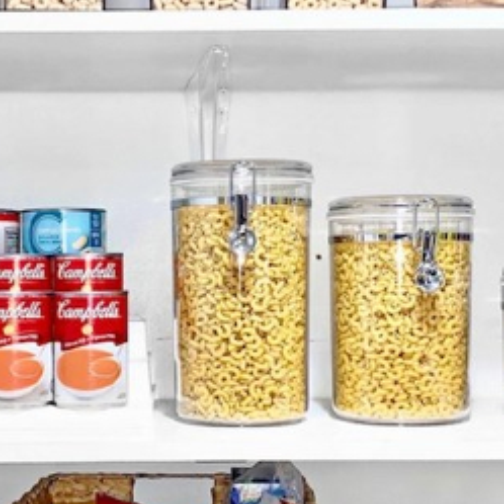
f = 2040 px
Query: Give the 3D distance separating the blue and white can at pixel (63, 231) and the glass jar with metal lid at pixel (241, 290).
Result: ~0.18 m
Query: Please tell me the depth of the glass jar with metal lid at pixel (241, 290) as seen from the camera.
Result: ~1.78 m
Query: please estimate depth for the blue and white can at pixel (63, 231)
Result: ~1.85 m
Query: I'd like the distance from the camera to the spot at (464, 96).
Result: ~2.08 m
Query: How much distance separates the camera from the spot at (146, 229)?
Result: ~2.09 m
